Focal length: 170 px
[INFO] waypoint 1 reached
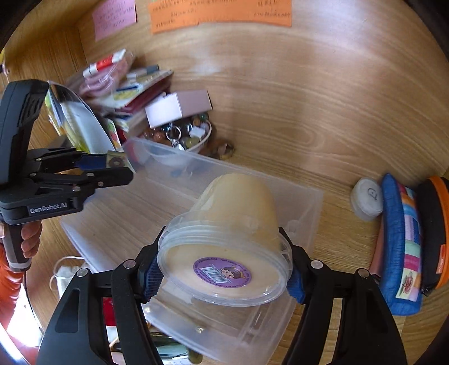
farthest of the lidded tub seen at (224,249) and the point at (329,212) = point at (329,212)
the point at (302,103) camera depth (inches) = 7.4
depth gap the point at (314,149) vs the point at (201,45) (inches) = 2.0
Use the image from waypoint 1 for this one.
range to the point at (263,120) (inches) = 9.3
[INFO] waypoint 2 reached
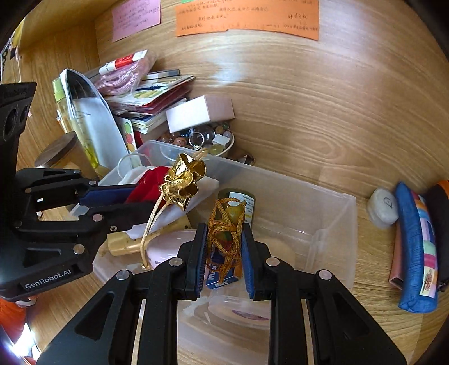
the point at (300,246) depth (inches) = 7.1
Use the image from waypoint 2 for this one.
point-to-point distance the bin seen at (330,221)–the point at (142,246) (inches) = 7.3
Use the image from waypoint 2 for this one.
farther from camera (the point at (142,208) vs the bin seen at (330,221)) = bin seen at (330,221)
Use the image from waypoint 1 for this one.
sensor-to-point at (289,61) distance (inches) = 6.1
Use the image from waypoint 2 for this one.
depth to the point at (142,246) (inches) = 4.9
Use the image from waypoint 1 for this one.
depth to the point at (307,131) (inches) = 8.5
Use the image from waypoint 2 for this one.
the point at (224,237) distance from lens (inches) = 4.3
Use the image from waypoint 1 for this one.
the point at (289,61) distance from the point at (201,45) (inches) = 4.8
